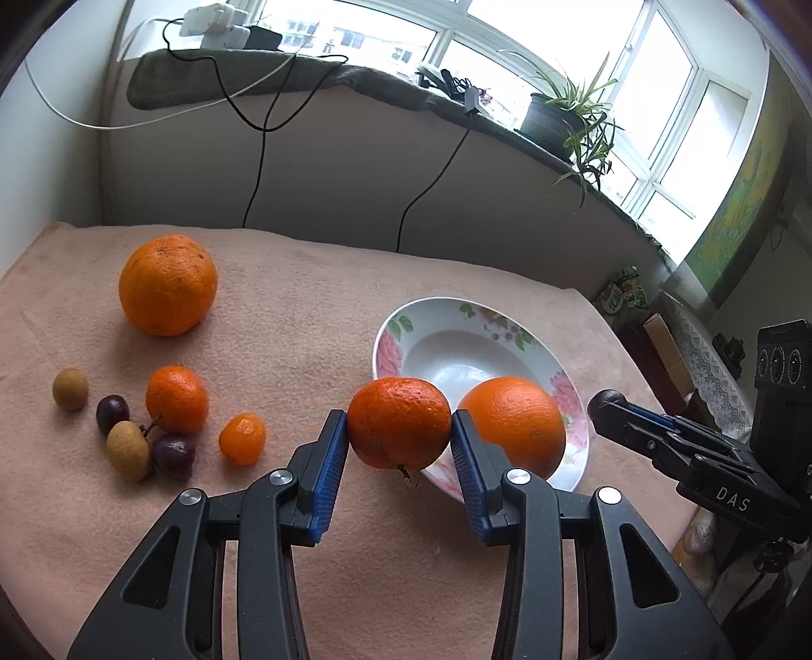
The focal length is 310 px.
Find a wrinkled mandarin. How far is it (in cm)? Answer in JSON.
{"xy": [398, 422], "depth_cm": 10.2}
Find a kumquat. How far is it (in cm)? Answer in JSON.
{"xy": [242, 438], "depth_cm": 13.1}
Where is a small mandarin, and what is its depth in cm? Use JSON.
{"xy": [176, 399], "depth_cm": 12.1}
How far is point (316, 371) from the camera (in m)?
0.20
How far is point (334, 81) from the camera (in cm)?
27.8
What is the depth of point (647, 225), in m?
1.50
